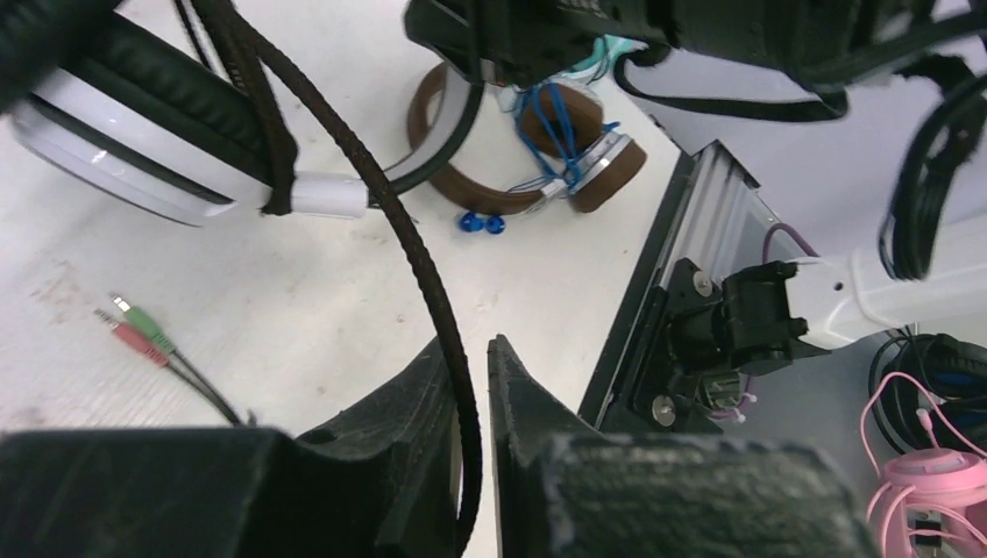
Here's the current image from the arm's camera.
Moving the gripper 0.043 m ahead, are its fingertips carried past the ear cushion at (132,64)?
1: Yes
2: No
2

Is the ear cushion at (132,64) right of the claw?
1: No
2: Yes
1

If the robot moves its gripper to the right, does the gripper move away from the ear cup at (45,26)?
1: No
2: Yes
2

